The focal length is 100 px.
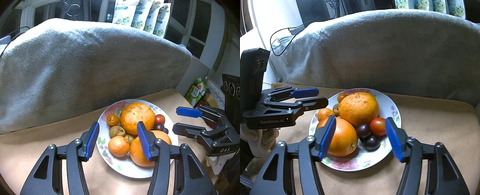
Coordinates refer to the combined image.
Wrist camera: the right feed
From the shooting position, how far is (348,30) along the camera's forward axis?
156mm

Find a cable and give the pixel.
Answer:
[270,43]

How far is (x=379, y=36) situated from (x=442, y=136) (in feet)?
0.700

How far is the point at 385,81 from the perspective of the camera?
0.211 meters

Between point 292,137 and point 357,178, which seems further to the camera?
point 292,137

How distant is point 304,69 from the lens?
25.8 cm

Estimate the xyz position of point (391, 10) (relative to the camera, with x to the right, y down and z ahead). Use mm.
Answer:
(50, -136, 117)

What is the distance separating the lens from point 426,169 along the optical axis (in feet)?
0.367

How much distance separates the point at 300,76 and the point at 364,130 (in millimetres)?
262

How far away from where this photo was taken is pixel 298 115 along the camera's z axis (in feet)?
0.394

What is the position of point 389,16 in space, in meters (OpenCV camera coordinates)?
(0.045, -0.124, 0.119)

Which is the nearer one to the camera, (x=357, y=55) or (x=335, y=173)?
(x=335, y=173)

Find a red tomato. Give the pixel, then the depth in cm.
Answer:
(378, 126), 15.6 cm

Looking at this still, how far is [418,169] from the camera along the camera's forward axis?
0.045m

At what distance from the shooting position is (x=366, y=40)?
0.161m

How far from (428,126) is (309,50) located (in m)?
0.309

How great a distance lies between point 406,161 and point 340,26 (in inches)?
8.41

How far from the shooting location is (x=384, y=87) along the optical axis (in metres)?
0.225

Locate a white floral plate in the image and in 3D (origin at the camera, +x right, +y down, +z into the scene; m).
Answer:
(394, 107), at (0.064, 0.019, 0.186)

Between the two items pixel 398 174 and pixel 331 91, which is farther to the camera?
pixel 331 91
